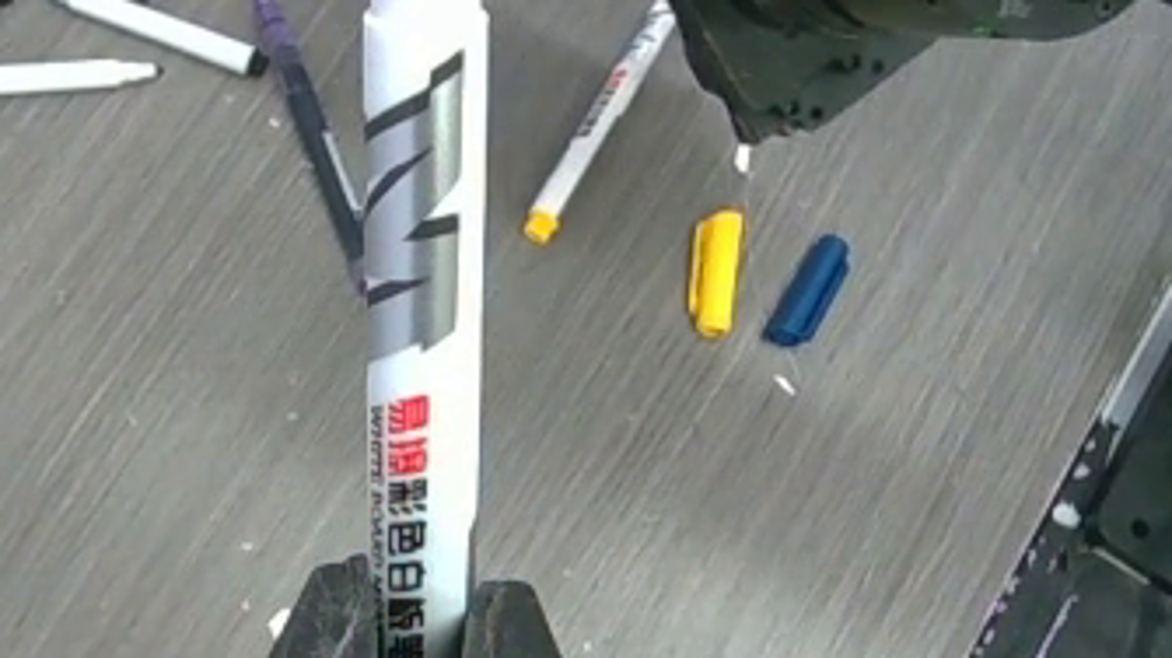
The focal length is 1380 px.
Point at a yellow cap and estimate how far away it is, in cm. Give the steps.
Pixel: (711, 267)
Endpoints: (709, 338), (721, 209)
Span in pixels = √((721 − 709)² + (338 − 209)²) = 130 px
True span ≈ 4.4 cm
Depth = focal length × true span ÷ span in pixels = 1380 × 4.4 ÷ 130 = 46.7 cm
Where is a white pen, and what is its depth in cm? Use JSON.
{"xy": [425, 292], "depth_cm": 11.6}
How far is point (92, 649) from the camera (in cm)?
42.4
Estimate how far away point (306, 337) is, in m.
0.451
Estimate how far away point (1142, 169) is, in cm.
48.7
